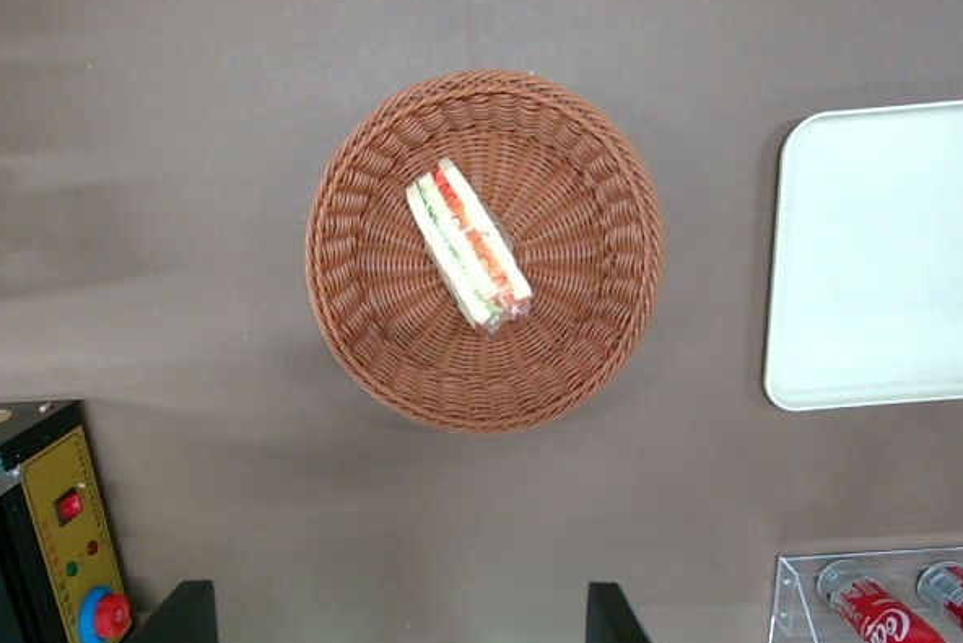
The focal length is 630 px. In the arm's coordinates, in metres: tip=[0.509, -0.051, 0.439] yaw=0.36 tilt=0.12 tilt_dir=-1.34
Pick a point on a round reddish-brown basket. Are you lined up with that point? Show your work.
Round reddish-brown basket: pixel (366, 326)
Spot straight below the gripper: (443, 316)
Gap right in the image ~ -0.069 m
Gap up in the image ~ -0.006 m
Image right, in the arm's axes = (cos(yaw), sin(yaw)) = (cos(0.36), sin(0.36)) = (0.936, 0.352)
Image up, in the arm's axes = (-sin(yaw), cos(yaw)) = (-0.352, 0.936)
Move = gap right * image right + gap up * image up = -0.069 * (0.936, 0.352) + (-0.006) * (-0.352, 0.936) = (-0.062, -0.030) m
New position = tip + move = (0.509, -0.051) + (-0.062, -0.030) = (0.447, -0.081) m
Distance to move = sqrt((-0.062)**2 + (-0.030)**2) = 0.069 m
Lined up (within 0.02 m)? 0.069 >= 0.02, so no
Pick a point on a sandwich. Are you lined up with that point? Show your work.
Sandwich: pixel (469, 246)
Spot straight below the gripper: (443, 316)
Gap right in the image ~ 0.022 m
Gap up in the image ~ 0.068 m
Image right, in the arm's axes = (cos(yaw), sin(yaw)) = (cos(0.36), sin(0.36)) = (0.936, 0.352)
Image up, in the arm's axes = (-sin(yaw), cos(yaw)) = (-0.352, 0.936)
Move = gap right * image right + gap up * image up = 0.022 * (0.936, 0.352) + 0.068 * (-0.352, 0.936) = (-0.003, 0.071) m
New position = tip + move = (0.509, -0.051) + (-0.003, 0.071) = (0.506, 0.020) m
Distance to move = sqrt((-0.003)**2 + 0.071**2) = 0.071 m
Lined up (within 0.02 m)? 0.071 >= 0.02, so no
